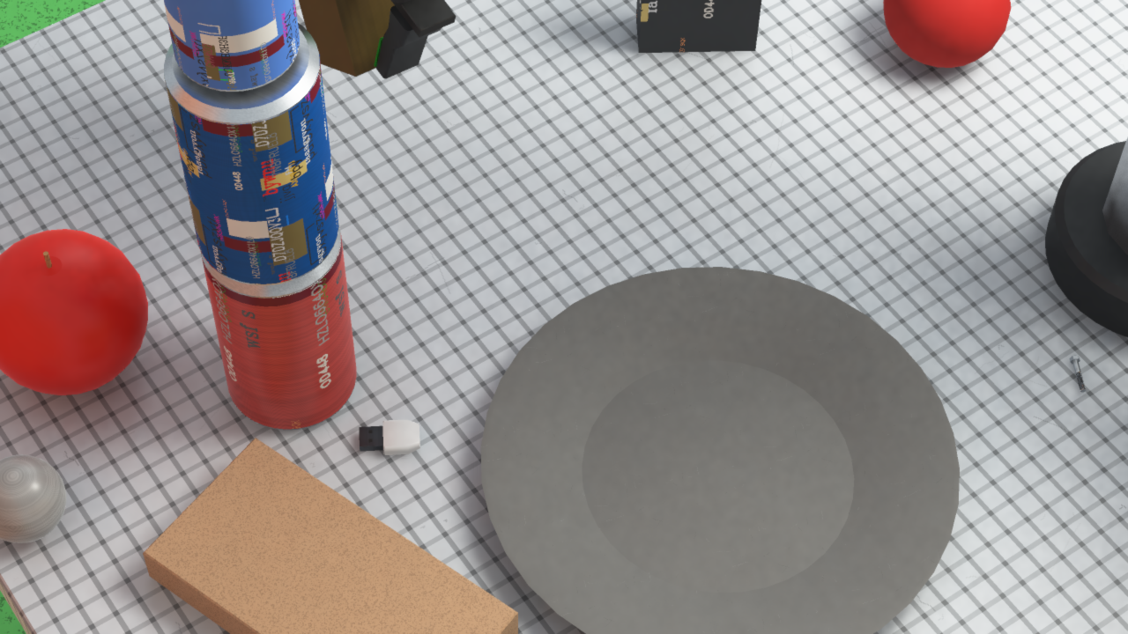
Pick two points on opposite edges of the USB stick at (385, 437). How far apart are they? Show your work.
Physical size ≈ 3.0 cm
Opposite edges: (360, 439), (419, 436)
Size in the image = sqrt((419 - 360)^2 + (439 - 436)^2) = 59 px
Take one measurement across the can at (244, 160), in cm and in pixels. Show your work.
Physical size ≈ 6.4 cm
Opposite edges: (183, 171), (328, 146)
Size in the image = sqrt((328 - 183)^2 + (171 - 146)^2) = 147 px
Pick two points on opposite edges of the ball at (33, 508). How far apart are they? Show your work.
Physical size ≈ 4.0 cm
Opposite edges: (33, 456), (33, 541)
Size in the image = 541 - 456 = 85 px
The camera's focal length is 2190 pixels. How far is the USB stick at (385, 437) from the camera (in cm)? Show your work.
Distance = focal length * physical size / size in the image = 2190 * 3.0 / 59 = 111.4 cm
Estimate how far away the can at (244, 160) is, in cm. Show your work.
Distance = focal length * physical size / size in the image = 2190 * 6.4 / 147 = 95.3 cm
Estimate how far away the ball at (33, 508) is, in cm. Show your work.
Distance = focal length * physical size / size in the image = 2190 * 4.0 / 85 = 103.1 cm
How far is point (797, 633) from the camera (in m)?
1.029
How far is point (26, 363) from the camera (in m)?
1.070
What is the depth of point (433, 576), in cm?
103.3
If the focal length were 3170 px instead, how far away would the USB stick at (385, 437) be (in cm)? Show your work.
Distance = focal length * physical size / size in the image = 3170 * 3.0 / 59 = 161.2 cm
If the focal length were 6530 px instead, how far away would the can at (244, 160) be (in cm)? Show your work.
Distance = focal length * physical size / size in the image = 6530 * 6.4 / 147 = 284.3 cm
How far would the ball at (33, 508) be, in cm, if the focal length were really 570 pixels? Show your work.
Distance = focal length * physical size / size in the image = 570 * 4.0 / 85 = 26.8 cm
